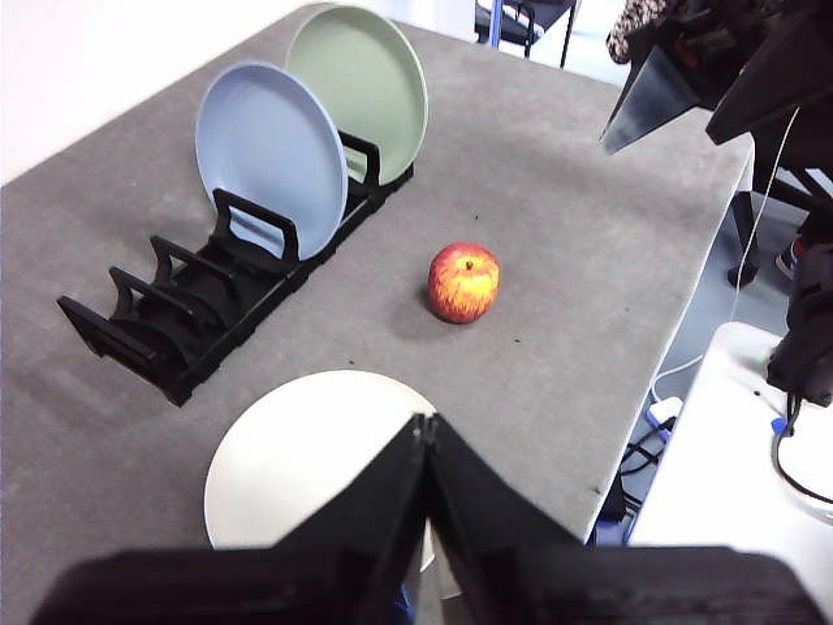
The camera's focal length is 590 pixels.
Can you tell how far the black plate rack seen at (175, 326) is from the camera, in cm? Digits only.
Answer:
56.9
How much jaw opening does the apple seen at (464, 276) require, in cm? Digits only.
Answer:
6.9
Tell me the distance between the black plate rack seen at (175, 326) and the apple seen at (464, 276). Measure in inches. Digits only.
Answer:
11.1
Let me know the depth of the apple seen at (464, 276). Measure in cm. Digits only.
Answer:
56.4
